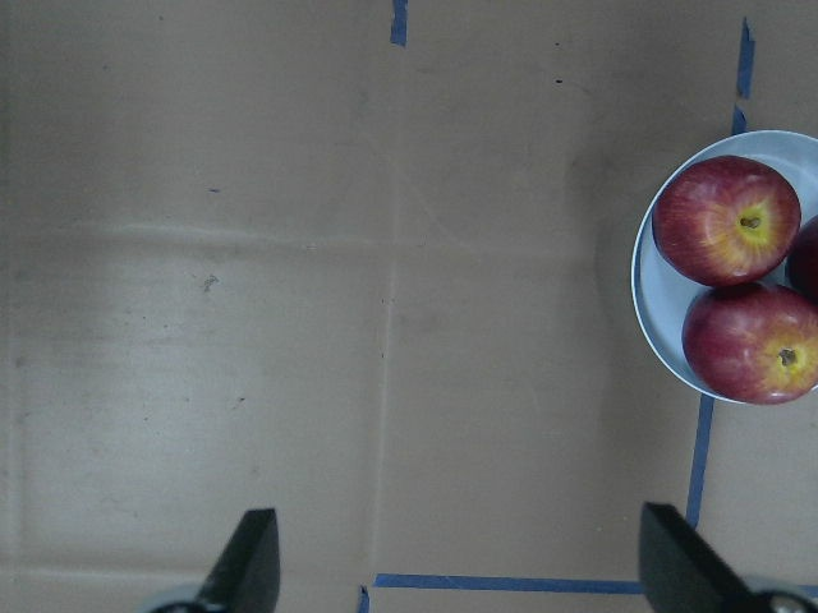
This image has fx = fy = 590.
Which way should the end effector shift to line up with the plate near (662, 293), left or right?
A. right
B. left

A. right

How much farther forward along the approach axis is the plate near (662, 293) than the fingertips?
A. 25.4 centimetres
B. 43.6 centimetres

A. 25.4 centimetres

